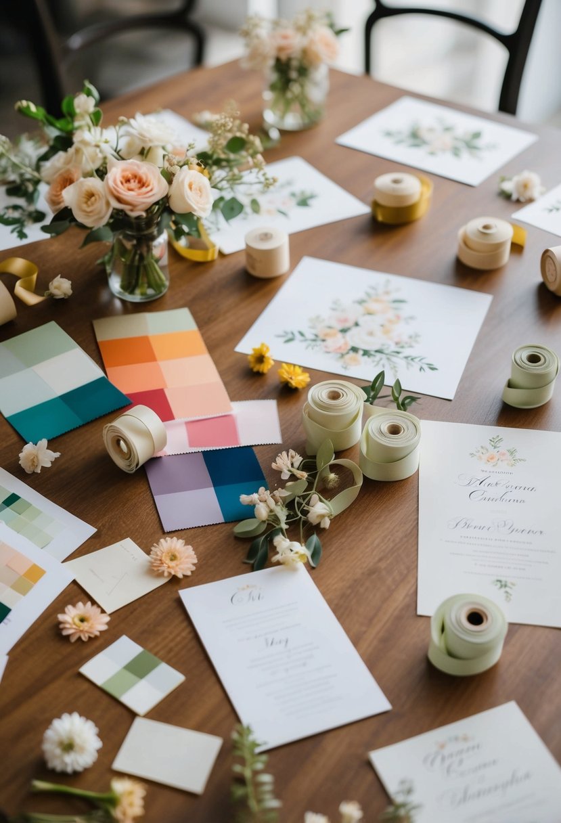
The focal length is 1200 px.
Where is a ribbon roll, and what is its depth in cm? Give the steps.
Location: (466, 635)
Endpoints: (444, 671), (488, 599)
Size in the image = √((488 - 444)² + (671 - 599)²) = 84 px
True size ≈ 7.5 cm
Depth = focal length × true size / size in the image = 1200 × 7.5 / 84 = 107.1 cm
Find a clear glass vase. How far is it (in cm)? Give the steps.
Location: (139, 260)
Endpoints: (134, 302), (144, 217)
Size in the image = √((144 - 134)² + (302 - 217)²) = 86 px
True size ≈ 10.3 cm
Depth = focal length × true size / size in the image = 1200 × 10.3 / 86 = 143.7 cm
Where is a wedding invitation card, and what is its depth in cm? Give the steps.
Location: (281, 654)
Endpoints: (210, 583), (348, 722)
Size in the image = √((348 - 210)² + (722 - 583)²) = 196 px
True size ≈ 18.0 cm
Depth = focal length × true size / size in the image = 1200 × 18.0 / 196 = 110.2 cm
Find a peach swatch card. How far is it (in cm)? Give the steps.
Location: (162, 365)
Endpoints: (101, 319), (228, 412)
Size in the image = √((228 - 101)² + (412 - 319)²) = 157 px
True size ≈ 18.2 cm
Depth = focal length × true size / size in the image = 1200 × 18.2 / 157 = 139.1 cm
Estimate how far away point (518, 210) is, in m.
1.580
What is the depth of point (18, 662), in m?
1.110
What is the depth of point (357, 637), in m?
1.116
